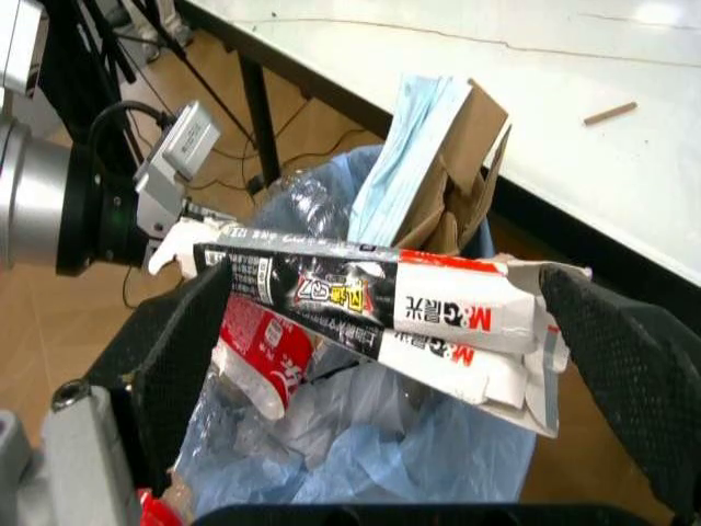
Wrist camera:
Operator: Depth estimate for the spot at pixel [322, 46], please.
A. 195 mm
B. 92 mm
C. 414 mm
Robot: C
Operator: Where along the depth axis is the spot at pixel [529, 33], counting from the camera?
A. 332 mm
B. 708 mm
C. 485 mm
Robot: A
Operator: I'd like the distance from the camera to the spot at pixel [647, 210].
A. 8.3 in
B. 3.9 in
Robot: A
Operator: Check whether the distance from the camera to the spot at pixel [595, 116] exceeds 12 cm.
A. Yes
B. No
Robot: A
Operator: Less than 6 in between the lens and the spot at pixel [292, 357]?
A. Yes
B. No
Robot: B
